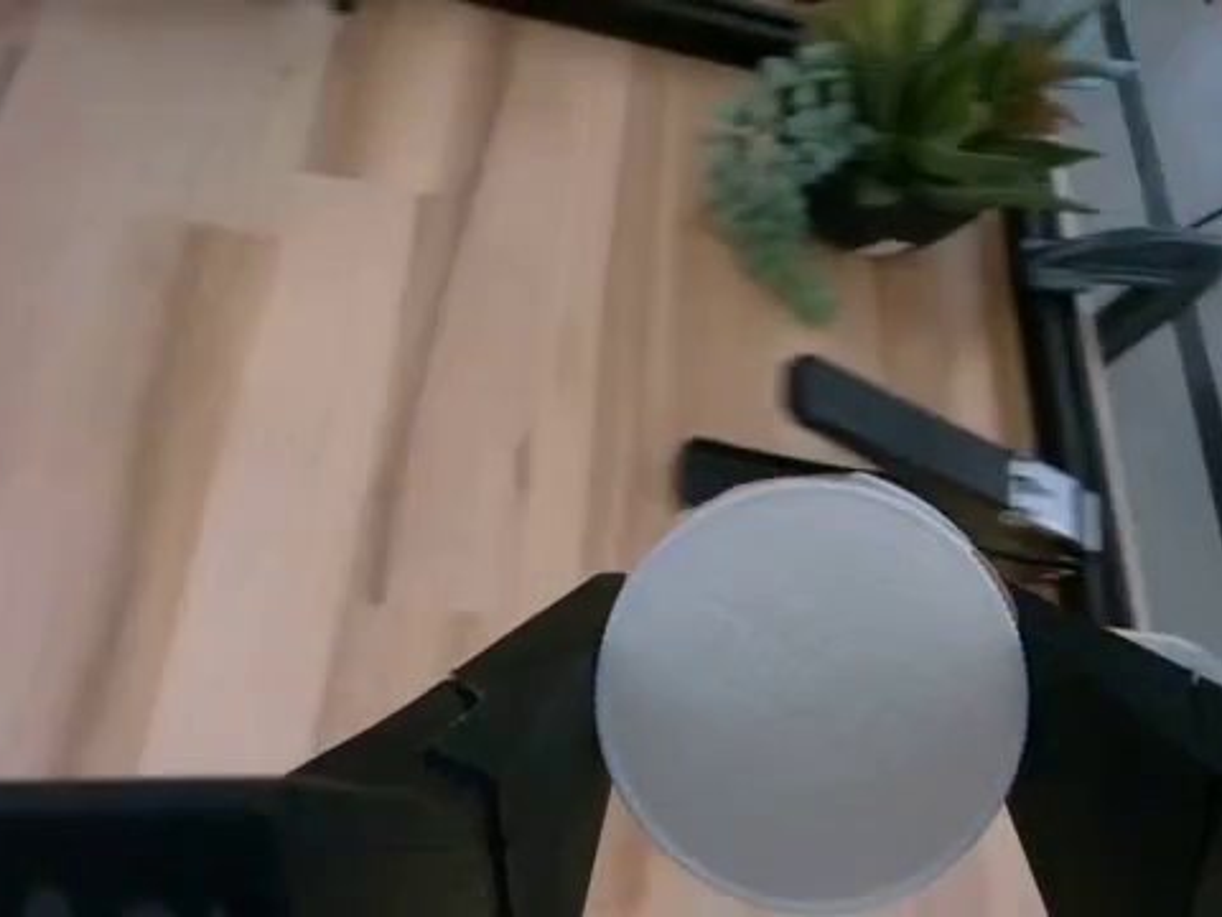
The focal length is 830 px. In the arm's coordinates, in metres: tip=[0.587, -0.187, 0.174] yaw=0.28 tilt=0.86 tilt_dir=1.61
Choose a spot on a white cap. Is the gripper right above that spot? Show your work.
White cap: pixel (808, 612)
Spot straight below the gripper: (812, 604)
Error right in the image ≈ -0.009 m
Error up in the image ≈ -0.008 m
Image right, in the arm's axes = (cos(yaw), sin(yaw)) = (cos(0.28), sin(0.28)) = (0.961, 0.276)
Image up, in the arm's axes = (-sin(yaw), cos(yaw)) = (-0.276, 0.961)
Move = error right × image right + error up × image up = -0.009 × (0.961, 0.276) + (-0.008) × (-0.276, 0.961) = (-0.006, -0.010) m
Target = tip + move = (0.587, -0.187) + (-0.006, -0.010) = (0.581, -0.197) m
Distance to move = √((-0.006)² + (-0.010)²) = 0.012 m
Lined up (within 0.02 m)? 0.012 < 0.02, so yes
